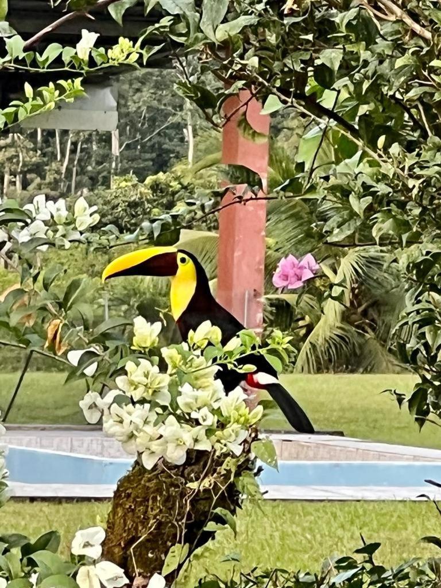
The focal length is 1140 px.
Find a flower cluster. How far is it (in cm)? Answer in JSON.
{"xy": [173, 399], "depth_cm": 238.8}
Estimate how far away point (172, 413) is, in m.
2.395
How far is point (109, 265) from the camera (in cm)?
358.1
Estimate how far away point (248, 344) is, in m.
2.385
